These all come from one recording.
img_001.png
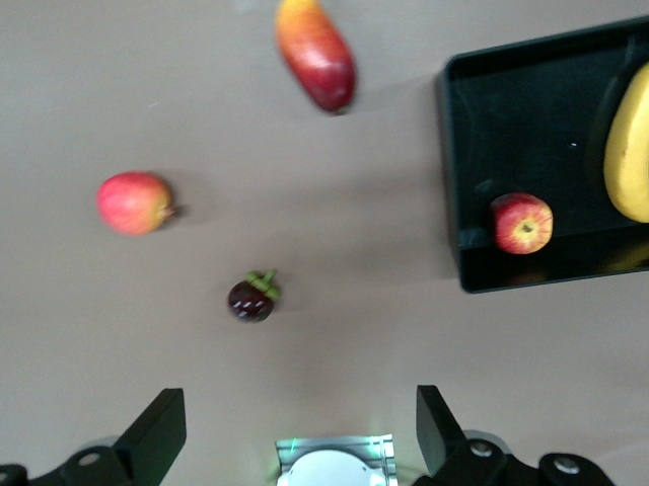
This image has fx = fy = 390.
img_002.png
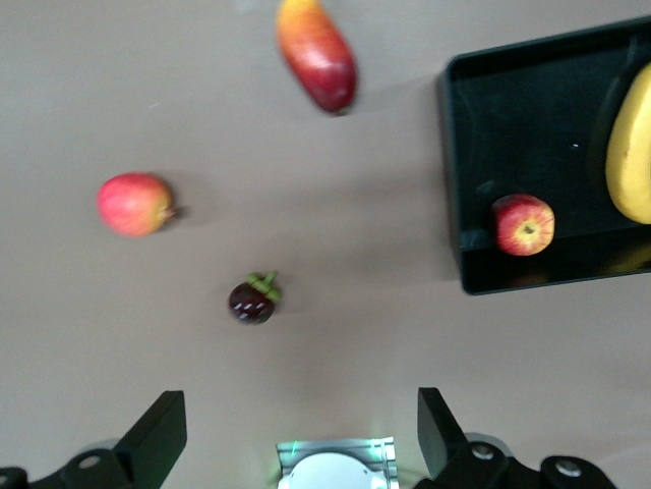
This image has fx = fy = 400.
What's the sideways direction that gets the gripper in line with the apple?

Right.

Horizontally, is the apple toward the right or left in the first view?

Right.

